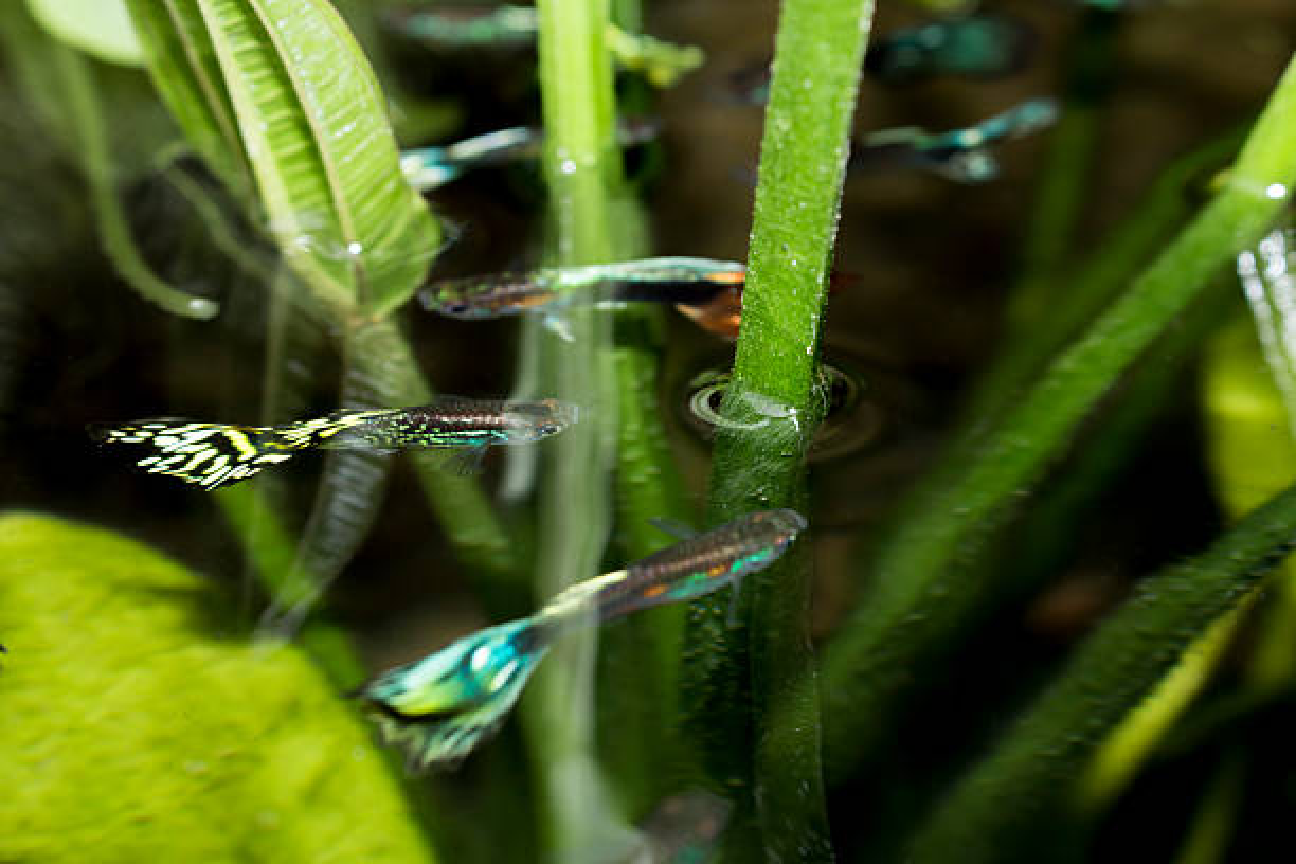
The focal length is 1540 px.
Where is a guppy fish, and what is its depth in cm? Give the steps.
Pixel: (331, 430)
Endpoints: (98, 439), (572, 418)
Size in the image = sqrt((572 - 98)^2 + (439 - 418)^2) = 474 px
True size: about 3.4 cm
Distance = focal length * true size / size in the image = 1540 * 3.4 / 474 = 11.0 cm
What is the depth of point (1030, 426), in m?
0.109
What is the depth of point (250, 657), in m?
0.099
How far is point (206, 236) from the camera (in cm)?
13.7
